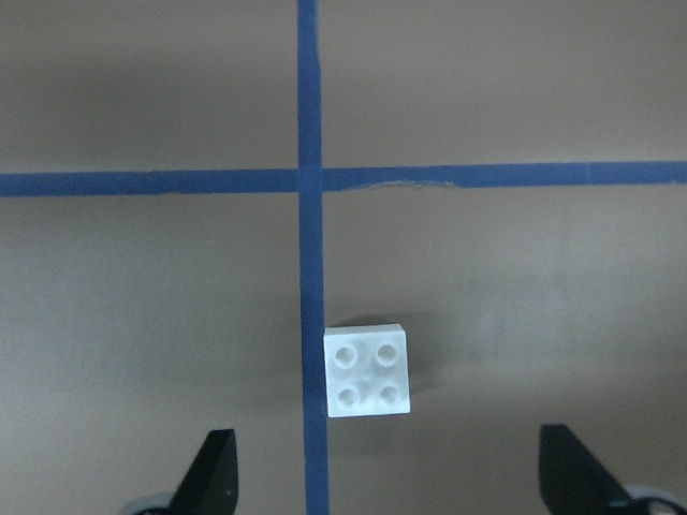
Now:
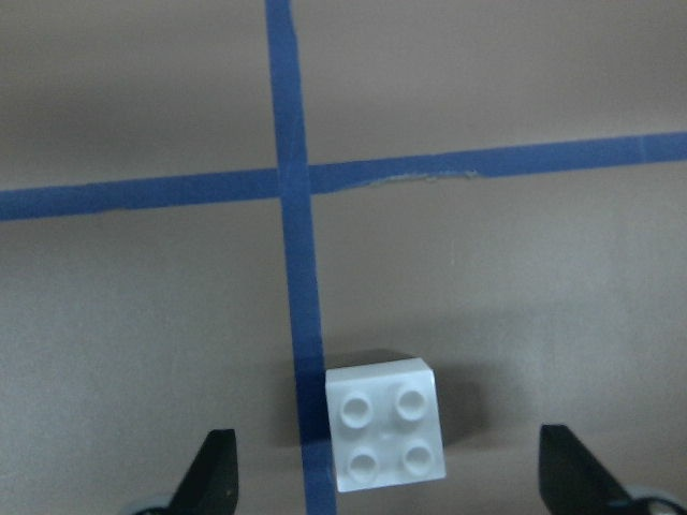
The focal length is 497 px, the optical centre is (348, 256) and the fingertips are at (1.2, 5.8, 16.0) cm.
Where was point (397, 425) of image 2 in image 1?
[375, 369]
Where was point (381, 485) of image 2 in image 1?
[361, 414]
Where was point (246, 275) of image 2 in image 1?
[268, 250]
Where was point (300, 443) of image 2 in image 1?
[302, 378]
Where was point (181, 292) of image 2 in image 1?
[218, 260]
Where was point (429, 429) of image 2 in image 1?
[399, 374]
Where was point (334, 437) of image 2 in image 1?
[327, 375]
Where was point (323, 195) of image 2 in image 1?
[332, 193]
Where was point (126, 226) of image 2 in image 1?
[179, 206]
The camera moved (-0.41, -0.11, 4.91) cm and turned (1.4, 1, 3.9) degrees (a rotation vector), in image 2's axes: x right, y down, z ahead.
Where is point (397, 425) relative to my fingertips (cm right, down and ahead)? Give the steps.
In image 1: (375, 369)
Lens distortion: small
Without the rotation = (375, 369) rotated by (-1.4, -1, -3.9) degrees = (375, 380)
Parallax in y = 380 - 425 = -45 px
Pixels from centre = 380 - 256 = 124 px
Depth = (focal length × move down - pixels from centre × move ahead) / parallax = (497 × (-0.11) - 124 × 4.91) / (-45) = (-54.67 - 608.84) / (-45) = -663.51 / (-45) = 14.7 cm
Right of the camera = (x - centre x) × depth / focal length = (397 - 348) × 14.7 / 497 = 1.4 cm
Down from the camera = (y - centre y) × depth / focal length = (425 - 256) × 14.7 / 497 = 5.0 cm
From the fingertips = (right, down, depth) - fingertips = (1.4, 5.0, 14.7) - (1.2, 5.8, 16.0) = (0.2, -0.8, -1.3) cm
Between the fingers? yes
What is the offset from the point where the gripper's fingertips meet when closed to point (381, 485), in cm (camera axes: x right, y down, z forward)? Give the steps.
In image 1: (361, 414)
Lens distortion: small
Without the rotation = (361, 414) rotated by (-1.4, -1, -3.9) degrees = (364, 426)
Parallax in y = 426 - 485 = -59 px
Pixels from centre = 426 - 256 = 170 px
Depth = (focal length × move down - pixels from centre × move ahead) / parallax = (497 × (-0.11) - 170 × 4.91) / (-59) = (-54.67 - 834.7) / (-59) = -889.37 / (-59) = 15.1 cm
Right of the camera = (x - centre x) × depth / focal length = (381 - 348) × 15.1 / 497 = 1.0 cm
Down from the camera = (y - centre y) × depth / focal length = (485 - 256) × 15.1 / 497 = 7.0 cm
From the fingertips = (right, down, depth) - fingertips = (1.0, 7.0, 15.1) - (1.2, 5.8, 16.0) = (-0.2, 1.2, -0.9) cm
Between the fingers? maybe
